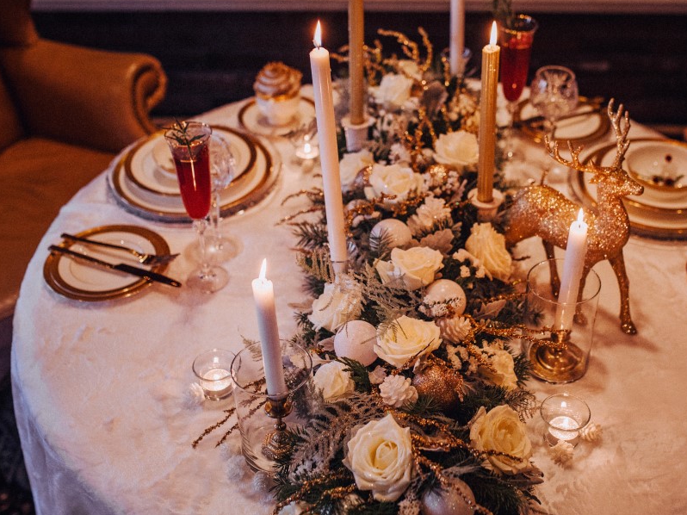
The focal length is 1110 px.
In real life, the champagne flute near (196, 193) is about 25 cm long.
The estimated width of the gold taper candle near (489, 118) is 2 cm.
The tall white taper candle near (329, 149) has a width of 2 cm.
